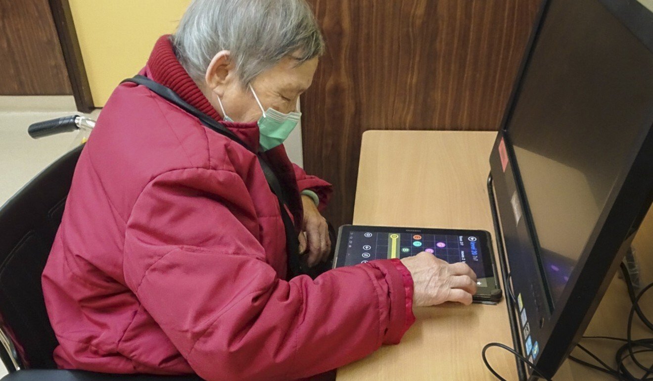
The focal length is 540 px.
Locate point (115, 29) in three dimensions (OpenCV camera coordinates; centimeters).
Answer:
(-104, -79, 263)

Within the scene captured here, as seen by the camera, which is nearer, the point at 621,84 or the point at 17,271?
the point at 621,84

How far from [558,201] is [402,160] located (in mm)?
647

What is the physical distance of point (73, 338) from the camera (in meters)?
0.82

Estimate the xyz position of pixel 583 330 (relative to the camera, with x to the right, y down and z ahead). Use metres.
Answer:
(0.30, 0.16, 0.62)

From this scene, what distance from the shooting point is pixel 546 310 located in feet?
2.18

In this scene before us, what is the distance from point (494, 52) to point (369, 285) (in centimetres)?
86

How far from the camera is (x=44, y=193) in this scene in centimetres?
91

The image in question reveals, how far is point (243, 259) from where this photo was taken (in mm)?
733

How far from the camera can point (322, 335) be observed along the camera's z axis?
74cm

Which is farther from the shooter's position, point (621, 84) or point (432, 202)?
point (432, 202)

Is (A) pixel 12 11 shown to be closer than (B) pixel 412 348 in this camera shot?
No

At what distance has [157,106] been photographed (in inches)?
32.6

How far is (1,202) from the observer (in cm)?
231

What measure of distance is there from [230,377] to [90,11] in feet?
8.02

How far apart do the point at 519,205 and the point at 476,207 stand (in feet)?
0.86

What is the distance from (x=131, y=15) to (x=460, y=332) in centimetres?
231

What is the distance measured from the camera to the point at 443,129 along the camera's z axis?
152cm

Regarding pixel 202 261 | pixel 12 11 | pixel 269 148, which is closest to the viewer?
pixel 202 261

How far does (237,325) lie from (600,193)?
46 centimetres

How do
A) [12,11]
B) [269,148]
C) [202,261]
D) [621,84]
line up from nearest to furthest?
[621,84] → [202,261] → [269,148] → [12,11]

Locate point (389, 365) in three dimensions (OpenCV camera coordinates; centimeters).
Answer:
(9, 26, 78)

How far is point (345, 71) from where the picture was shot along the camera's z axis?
1.46 metres
